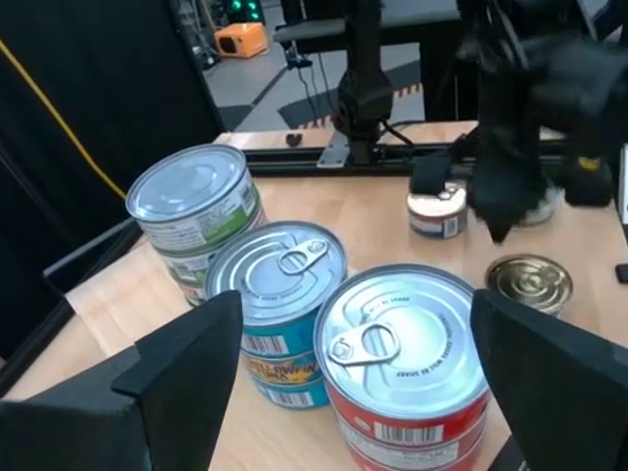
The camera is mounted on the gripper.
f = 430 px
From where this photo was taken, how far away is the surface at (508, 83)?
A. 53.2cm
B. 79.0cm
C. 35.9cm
C.
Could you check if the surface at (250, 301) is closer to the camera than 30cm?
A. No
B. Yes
B.
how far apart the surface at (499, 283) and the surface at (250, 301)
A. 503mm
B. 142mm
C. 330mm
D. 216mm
C.
